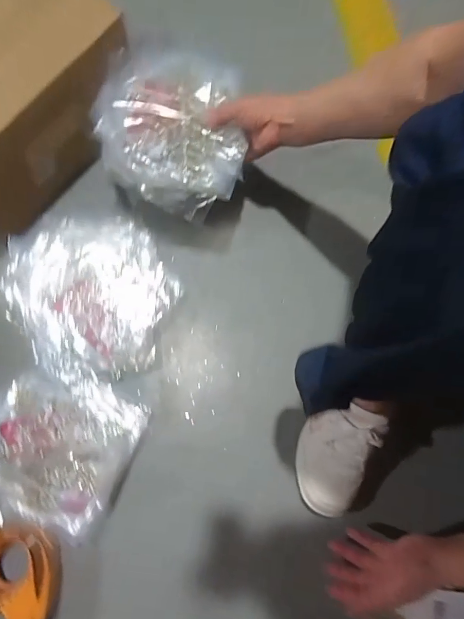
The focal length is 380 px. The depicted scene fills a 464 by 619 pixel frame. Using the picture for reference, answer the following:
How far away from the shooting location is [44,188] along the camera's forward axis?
65.5 centimetres

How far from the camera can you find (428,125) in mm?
272

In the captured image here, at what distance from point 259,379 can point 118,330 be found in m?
0.240

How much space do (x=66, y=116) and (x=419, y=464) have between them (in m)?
0.748

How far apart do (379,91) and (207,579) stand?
2.023 feet

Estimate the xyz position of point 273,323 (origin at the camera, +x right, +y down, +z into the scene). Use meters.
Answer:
(0.067, 0.030, 0.674)

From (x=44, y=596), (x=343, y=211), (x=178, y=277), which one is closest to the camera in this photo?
(x=44, y=596)

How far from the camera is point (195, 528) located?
20.70 inches

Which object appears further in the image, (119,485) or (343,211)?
(343,211)

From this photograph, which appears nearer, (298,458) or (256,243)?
(298,458)

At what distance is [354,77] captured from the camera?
1.495 ft

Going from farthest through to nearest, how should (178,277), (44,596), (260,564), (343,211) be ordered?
1. (343,211)
2. (178,277)
3. (260,564)
4. (44,596)

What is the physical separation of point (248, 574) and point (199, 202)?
1.784 feet

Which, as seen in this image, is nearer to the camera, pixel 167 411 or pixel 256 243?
pixel 167 411

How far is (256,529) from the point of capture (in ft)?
1.754

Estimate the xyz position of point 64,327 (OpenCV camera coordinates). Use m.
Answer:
(-0.258, 0.029, 0.563)

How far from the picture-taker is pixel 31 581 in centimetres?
42.5

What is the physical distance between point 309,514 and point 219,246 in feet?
1.493

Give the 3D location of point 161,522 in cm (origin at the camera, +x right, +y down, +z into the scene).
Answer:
(-10.6, 32.0, 51.9)

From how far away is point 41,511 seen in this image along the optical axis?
1.476 feet

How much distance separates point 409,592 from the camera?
0.376 metres

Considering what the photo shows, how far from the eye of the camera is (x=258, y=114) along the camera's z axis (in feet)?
1.884

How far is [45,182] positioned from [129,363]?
0.337m
